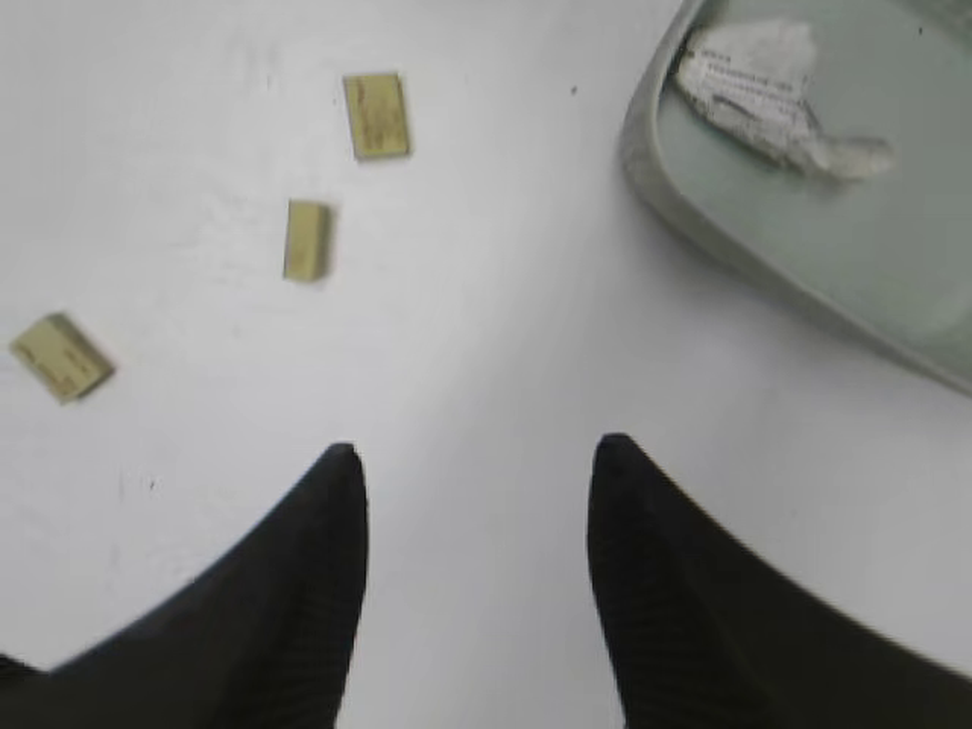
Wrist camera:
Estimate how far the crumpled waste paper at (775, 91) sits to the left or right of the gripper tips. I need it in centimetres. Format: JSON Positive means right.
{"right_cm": 11.6}

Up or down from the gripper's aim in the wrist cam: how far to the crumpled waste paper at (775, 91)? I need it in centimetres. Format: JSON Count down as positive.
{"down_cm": -3.9}

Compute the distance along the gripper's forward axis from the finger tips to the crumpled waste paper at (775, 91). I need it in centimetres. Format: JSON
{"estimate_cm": 19.8}

